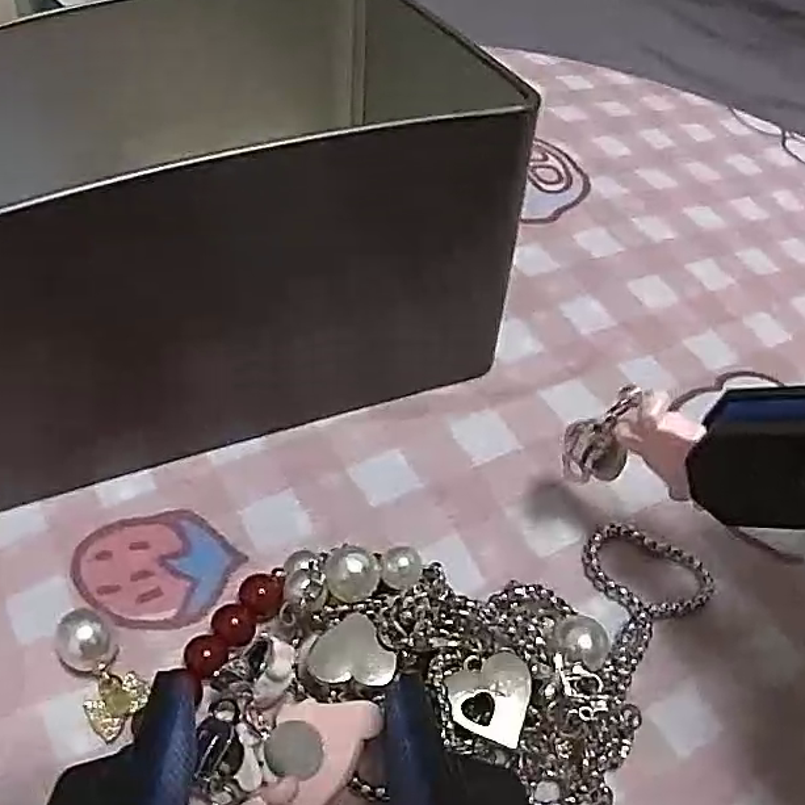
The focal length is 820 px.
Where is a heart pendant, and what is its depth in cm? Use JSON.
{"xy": [485, 699], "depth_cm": 12.4}
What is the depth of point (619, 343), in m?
0.186
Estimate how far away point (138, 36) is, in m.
0.177
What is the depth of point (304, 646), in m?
0.134
